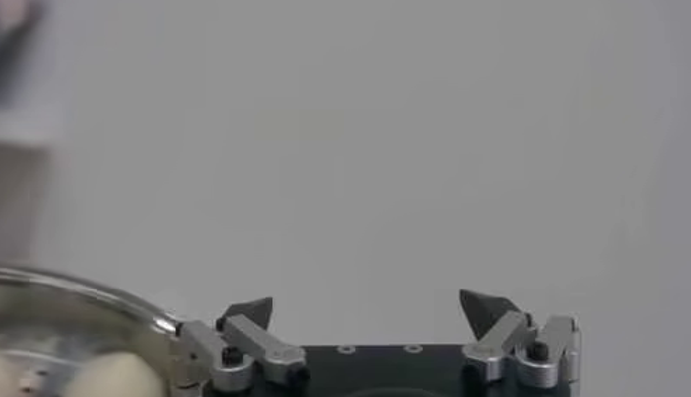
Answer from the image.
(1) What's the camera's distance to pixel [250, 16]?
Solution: Roughly 698mm.
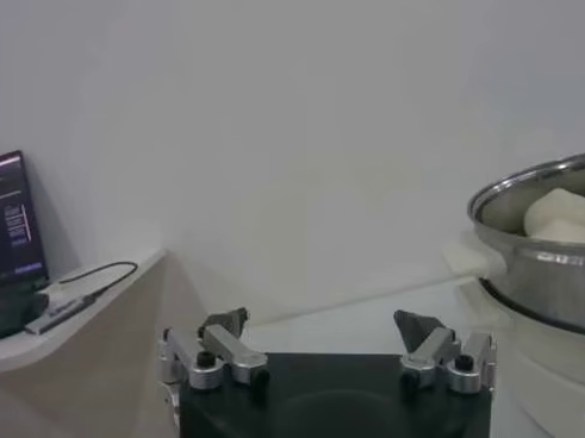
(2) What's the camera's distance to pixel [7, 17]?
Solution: Roughly 700mm.
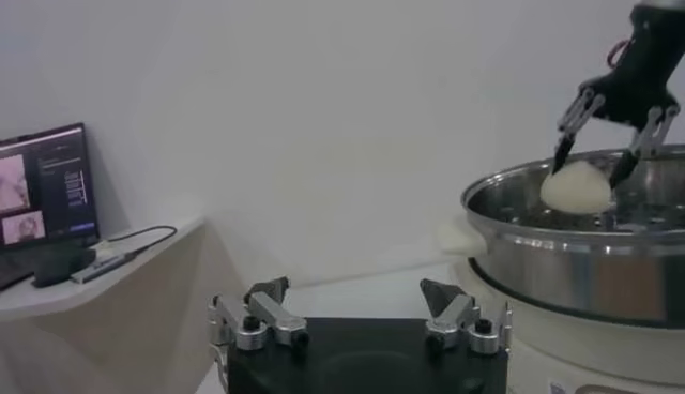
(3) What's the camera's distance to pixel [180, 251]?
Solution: Roughly 801mm.
